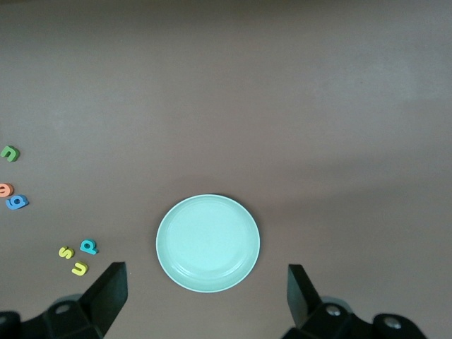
the round mint-green plate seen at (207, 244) lateral offset from jaws: left by 1.0 inches
axial distance tip to the round mint-green plate: 14.4 inches
